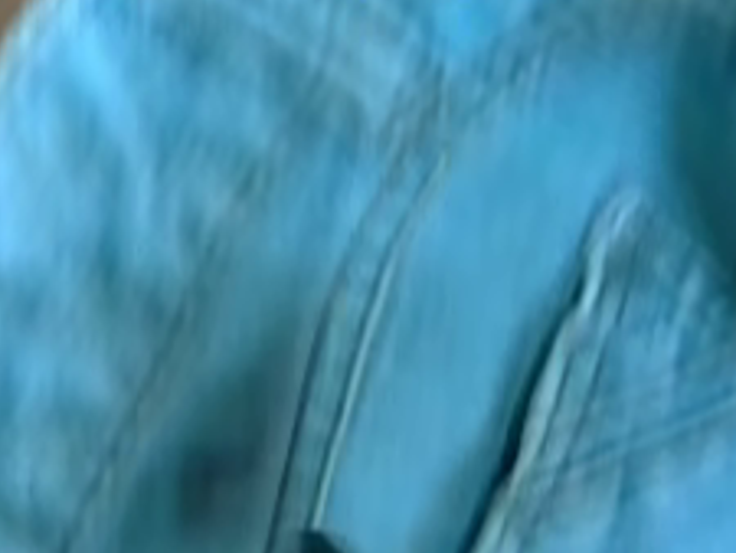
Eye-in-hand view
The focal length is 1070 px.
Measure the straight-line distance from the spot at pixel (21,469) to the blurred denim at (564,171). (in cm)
10.8 cm

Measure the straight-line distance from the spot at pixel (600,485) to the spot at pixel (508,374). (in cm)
3.1 cm

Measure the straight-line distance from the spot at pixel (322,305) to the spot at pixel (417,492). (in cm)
4.1 cm

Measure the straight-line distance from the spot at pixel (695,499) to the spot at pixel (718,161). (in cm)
6.6 cm

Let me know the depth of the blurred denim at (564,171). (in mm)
198 mm

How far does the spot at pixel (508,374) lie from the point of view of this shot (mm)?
204 mm

